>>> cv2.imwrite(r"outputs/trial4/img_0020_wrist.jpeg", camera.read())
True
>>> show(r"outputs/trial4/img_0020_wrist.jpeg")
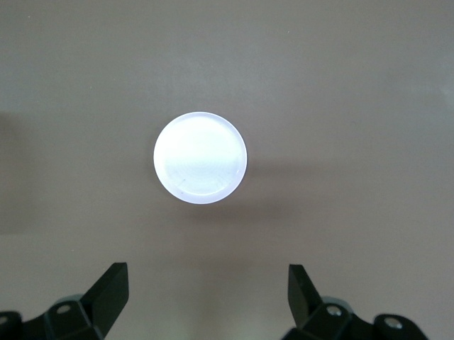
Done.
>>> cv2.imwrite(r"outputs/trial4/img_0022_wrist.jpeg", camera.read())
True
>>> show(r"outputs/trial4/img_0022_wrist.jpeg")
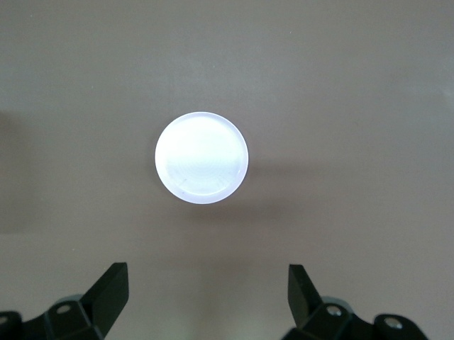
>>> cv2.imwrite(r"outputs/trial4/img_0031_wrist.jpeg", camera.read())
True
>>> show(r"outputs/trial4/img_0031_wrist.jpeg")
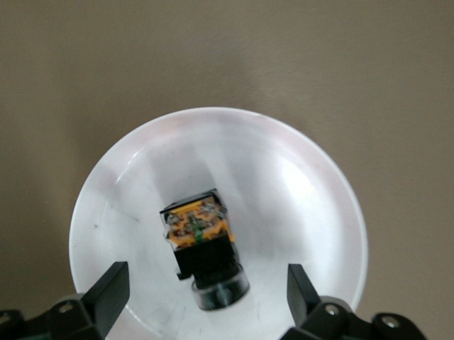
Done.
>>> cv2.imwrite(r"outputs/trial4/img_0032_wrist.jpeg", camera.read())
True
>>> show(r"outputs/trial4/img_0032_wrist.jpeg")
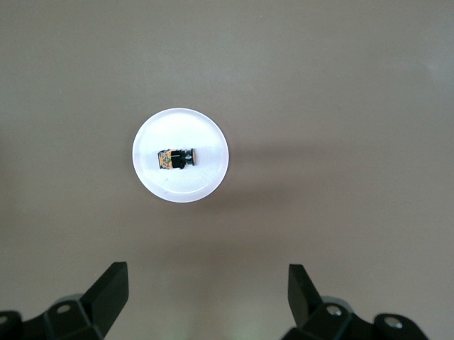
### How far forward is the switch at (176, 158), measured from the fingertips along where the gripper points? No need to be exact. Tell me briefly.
I'd say 364mm.

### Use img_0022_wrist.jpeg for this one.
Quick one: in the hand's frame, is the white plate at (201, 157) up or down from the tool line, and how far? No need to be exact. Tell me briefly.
Jog 41mm up.

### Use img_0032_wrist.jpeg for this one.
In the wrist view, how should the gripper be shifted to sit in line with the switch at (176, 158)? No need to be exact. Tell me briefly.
Go 85mm left and 42mm up.

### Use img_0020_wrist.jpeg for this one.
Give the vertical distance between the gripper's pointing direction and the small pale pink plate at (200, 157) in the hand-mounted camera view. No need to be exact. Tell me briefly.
Around 41mm up, I think.

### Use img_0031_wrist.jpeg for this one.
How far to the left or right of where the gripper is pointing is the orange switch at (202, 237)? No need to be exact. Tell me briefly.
4mm left, roughly.

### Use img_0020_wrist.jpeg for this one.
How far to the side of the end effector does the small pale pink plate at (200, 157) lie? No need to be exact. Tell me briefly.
Roughly 43mm left for the small pale pink plate at (200, 157).

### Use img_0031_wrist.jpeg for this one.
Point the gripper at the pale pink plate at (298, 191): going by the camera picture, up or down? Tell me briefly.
Up, in the camera frame.

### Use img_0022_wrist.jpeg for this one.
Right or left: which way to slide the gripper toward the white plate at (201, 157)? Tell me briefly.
Left, judging by the image.

